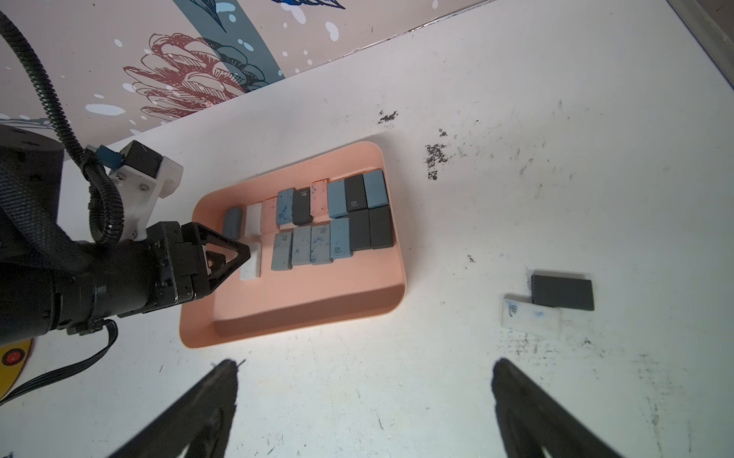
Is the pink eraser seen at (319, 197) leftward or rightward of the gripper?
left
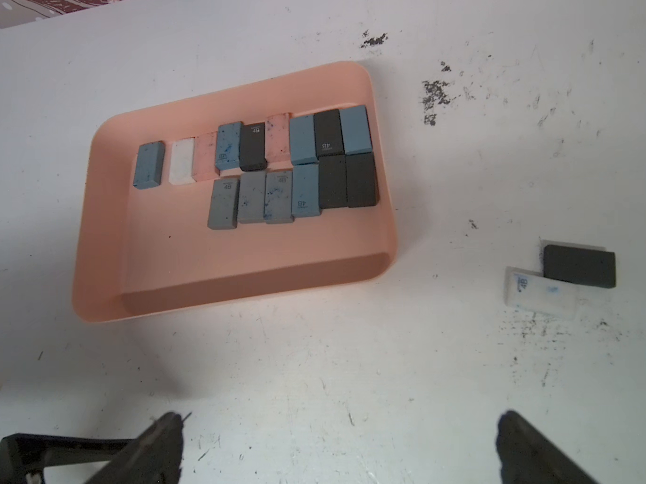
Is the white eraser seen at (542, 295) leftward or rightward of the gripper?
right
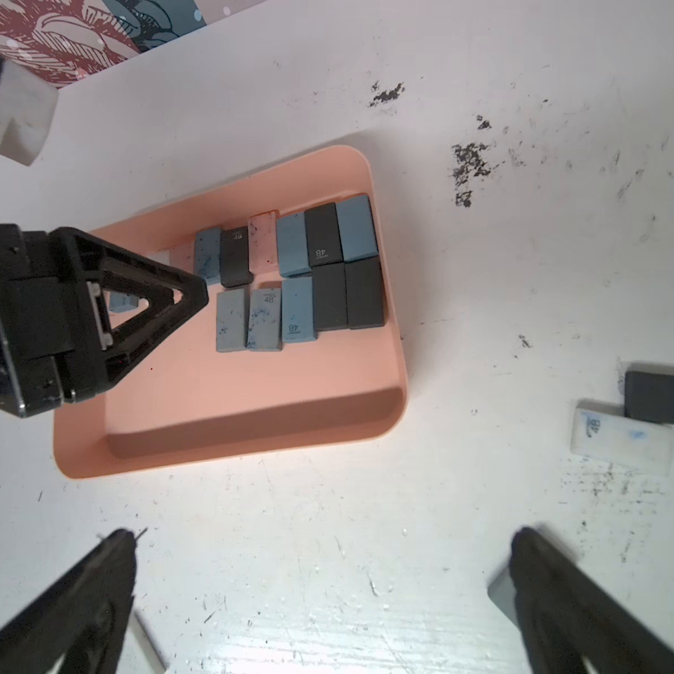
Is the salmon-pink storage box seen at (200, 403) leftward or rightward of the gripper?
left
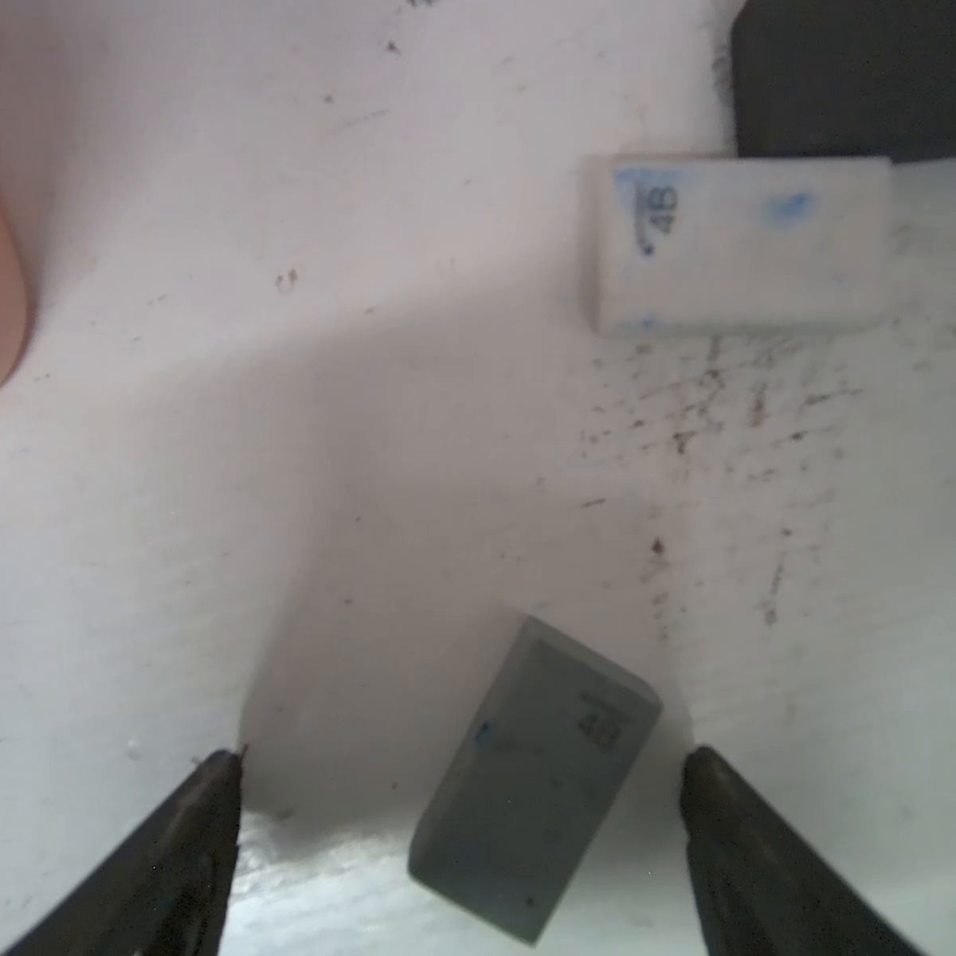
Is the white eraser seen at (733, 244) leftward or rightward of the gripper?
right
